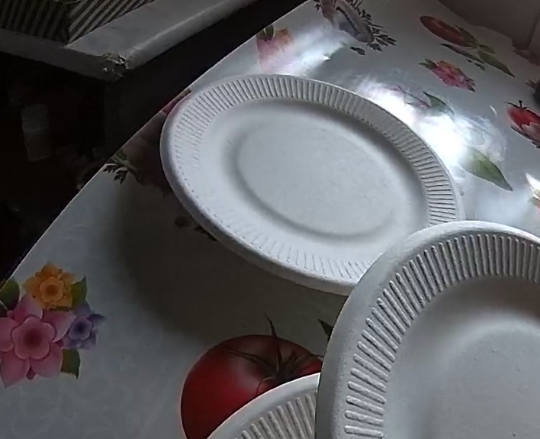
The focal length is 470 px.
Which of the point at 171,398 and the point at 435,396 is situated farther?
the point at 171,398

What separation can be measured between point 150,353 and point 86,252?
0.06 meters

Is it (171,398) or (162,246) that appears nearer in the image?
(171,398)

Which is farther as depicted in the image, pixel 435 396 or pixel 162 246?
pixel 162 246

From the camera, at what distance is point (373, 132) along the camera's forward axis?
0.31m

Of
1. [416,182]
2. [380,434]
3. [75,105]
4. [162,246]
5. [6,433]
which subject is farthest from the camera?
[75,105]

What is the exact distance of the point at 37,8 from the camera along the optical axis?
326 millimetres

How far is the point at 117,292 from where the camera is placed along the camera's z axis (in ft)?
0.66

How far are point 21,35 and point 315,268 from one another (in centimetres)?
33.9

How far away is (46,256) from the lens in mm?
201

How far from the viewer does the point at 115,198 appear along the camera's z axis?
230 millimetres

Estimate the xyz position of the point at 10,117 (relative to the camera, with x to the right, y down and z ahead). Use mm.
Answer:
(-423, -191, 676)

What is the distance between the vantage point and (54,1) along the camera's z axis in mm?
318

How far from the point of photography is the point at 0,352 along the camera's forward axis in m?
0.17

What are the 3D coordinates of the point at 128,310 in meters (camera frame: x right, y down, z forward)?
(-0.062, 0.037, 0.196)

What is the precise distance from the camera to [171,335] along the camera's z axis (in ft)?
0.63

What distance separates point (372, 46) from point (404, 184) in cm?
20.0

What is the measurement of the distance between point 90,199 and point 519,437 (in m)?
0.22

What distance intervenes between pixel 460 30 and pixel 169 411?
0.57 metres

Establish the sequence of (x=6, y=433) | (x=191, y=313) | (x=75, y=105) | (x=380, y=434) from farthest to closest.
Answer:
(x=75, y=105) → (x=191, y=313) → (x=6, y=433) → (x=380, y=434)

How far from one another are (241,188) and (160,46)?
20.2cm

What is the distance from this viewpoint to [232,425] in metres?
0.15

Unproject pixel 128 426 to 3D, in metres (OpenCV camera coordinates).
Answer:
(-0.057, 0.075, 0.162)
